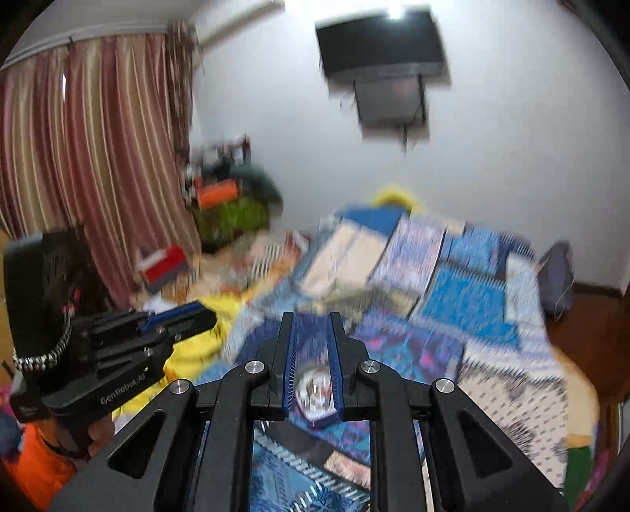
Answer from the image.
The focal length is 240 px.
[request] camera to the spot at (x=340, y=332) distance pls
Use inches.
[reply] 4 in.
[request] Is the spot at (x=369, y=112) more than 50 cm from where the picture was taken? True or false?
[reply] True.
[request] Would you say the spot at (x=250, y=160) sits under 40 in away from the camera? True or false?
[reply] False.
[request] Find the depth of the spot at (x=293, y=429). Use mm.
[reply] 268 mm.
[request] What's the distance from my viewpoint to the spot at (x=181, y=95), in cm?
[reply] 157 cm.
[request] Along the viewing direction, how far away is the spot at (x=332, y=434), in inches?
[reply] 10 in.
